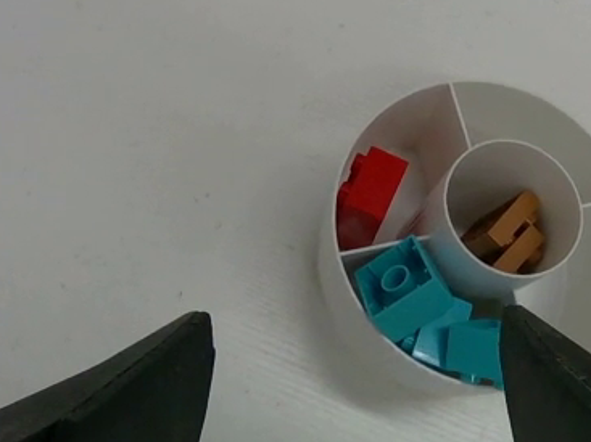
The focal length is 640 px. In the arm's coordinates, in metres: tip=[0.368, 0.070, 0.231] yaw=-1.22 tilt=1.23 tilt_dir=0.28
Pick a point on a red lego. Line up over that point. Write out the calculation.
Red lego: at (366, 195)
Going straight down, the gripper lands at: (293, 407)
Offset right in the picture ≈ 0.023 m
Offset up in the picture ≈ 0.082 m
Picture right, in the arm's axes = (cos(yaw), sin(yaw)) = (cos(-1.22), sin(-1.22)) = (0.344, -0.939)
Picture up, in the arm's axes = (-sin(yaw), cos(yaw)) = (0.939, 0.344)
Move = offset right · picture right + offset up · picture up = 0.023 · (0.344, -0.939) + 0.082 · (0.939, 0.344) = (0.085, 0.007) m
New position = tip + move = (0.368, 0.070) + (0.085, 0.007) = (0.453, 0.077) m
Distance to move = √(0.085² + 0.007²) = 0.085 m
Lined up before the move (within 0.02 m)? 0.085 ≥ 0.02, so no
